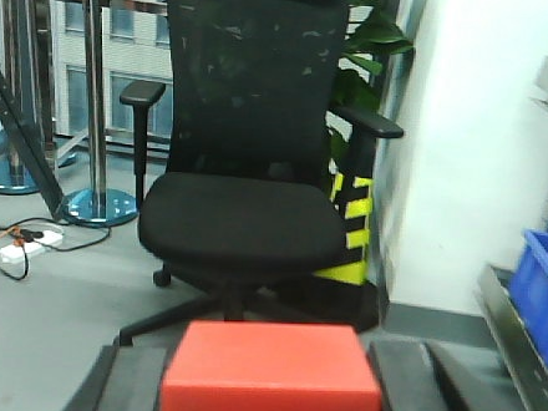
### Compute the depth of the white wall at pixel x=461, y=126 in camera coordinates. A rough figure will do.
about 1.6 metres

### Compute the depth of the point at x=39, y=344 in camera coordinates. A rough figure will do.
about 1.7 metres

### Compute the depth of the point at x=16, y=5 in camera coordinates. A rough figure will do.
about 2.3 metres

### Compute the depth of the point at x=485, y=4 in camera coordinates. A rough figure will do.
about 1.5 metres

